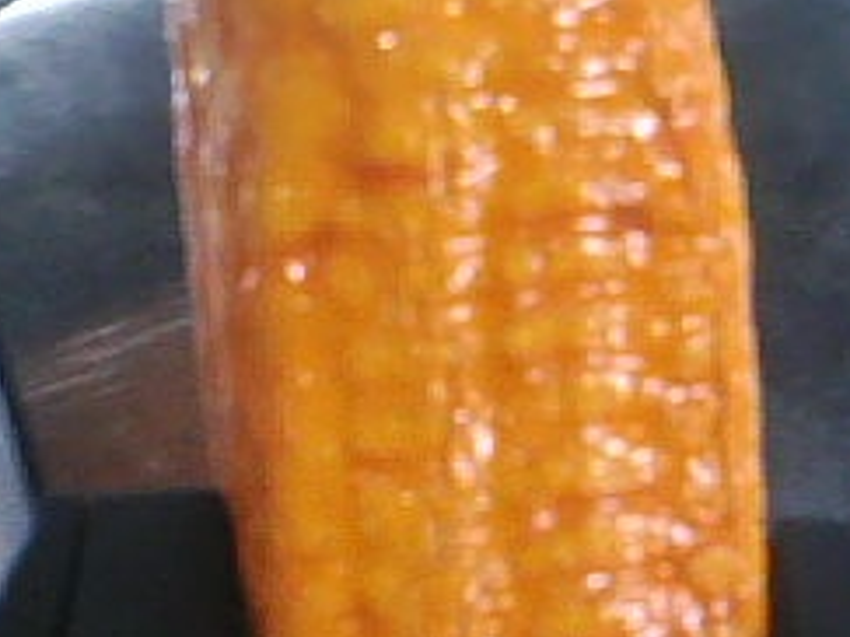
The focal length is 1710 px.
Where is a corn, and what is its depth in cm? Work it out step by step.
Position in the image: (459, 173)
Endpoints: (201, 345), (748, 288)
Apparent span = √((748 − 201)² + (345 − 288)²) = 550 px
Real span ≈ 3.3 cm
Depth = focal length × real span ÷ apparent span = 1710 × 3.3 ÷ 550 = 10.3 cm
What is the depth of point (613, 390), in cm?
9.6
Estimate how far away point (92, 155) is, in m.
0.213
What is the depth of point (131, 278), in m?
0.209
